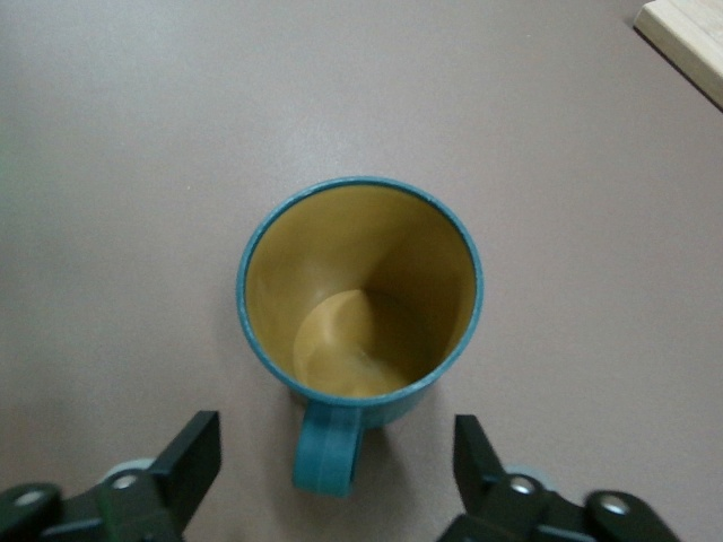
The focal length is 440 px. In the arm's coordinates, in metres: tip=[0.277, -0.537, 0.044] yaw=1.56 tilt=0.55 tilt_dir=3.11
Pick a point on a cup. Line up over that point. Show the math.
Cup: pixel (359, 277)
Where the gripper would land: (337, 441)
Offset right in the picture: about 0.009 m
Offset up in the picture: about 0.086 m
Picture right, in the arm's axes = (cos(yaw), sin(yaw)) = (cos(1.56), sin(1.56)) = (0.011, 1.000)
Picture up, in the arm's axes = (-sin(yaw), cos(yaw)) = (-1.000, 0.011)
Move = offset right * picture right + offset up * picture up = 0.009 * (0.011, 1.000) + 0.086 * (-1.000, 0.011) = (-0.086, 0.010) m
Target = tip + move = (0.277, -0.537) + (-0.086, 0.010) = (0.191, -0.527) m
Distance to move = sqrt((-0.086)^2 + 0.010^2) = 0.087 m
Lined up already (within 0.02 m)? 0.087 >= 0.02, so no
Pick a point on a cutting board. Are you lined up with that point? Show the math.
Cutting board: pixel (684, 28)
Where the gripper would land: (337, 441)
Offset right in the picture: about 0.253 m
Offset up in the picture: about 0.288 m
Picture right, in the arm's axes = (cos(yaw), sin(yaw)) = (cos(1.56), sin(1.56)) = (0.011, 1.000)
Picture up, in the arm's axes = (-sin(yaw), cos(yaw)) = (-1.000, 0.011)
Move = offset right * picture right + offset up * picture up = 0.253 * (0.011, 1.000) + 0.288 * (-1.000, 0.011) = (-0.285, 0.256) m
Target = tip + move = (0.277, -0.537) + (-0.285, 0.256) = (-0.008, -0.281) m
Distance to move = sqrt((-0.285)^2 + 0.256^2) = 0.383 m
Lined up (within 0.02 m)? 0.383 >= 0.02, so no
